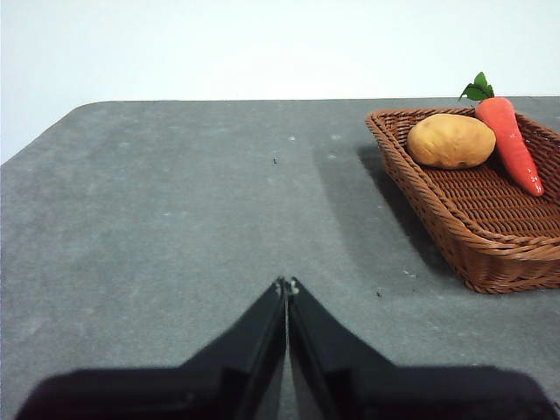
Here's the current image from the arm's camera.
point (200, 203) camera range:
41 cm
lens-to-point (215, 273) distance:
32 cm
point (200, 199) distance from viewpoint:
42 cm
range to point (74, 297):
30 cm
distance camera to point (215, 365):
8 cm
